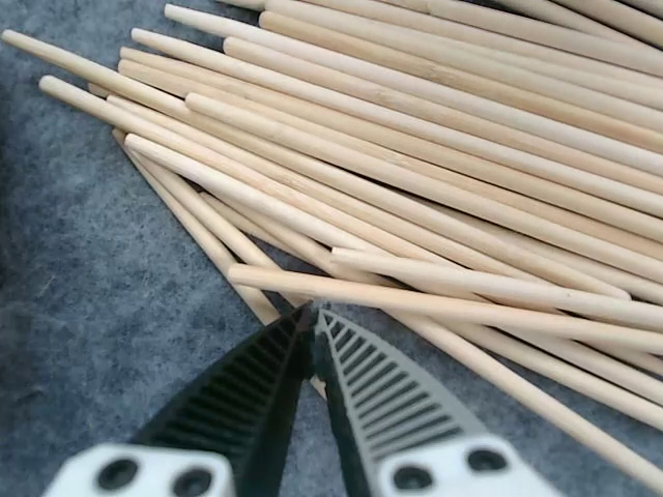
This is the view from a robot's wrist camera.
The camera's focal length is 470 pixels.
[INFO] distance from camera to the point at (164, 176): 136 mm
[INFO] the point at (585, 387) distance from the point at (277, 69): 121 mm
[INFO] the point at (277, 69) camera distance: 134 mm
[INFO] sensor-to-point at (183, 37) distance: 146 mm
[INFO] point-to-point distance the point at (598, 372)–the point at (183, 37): 154 mm
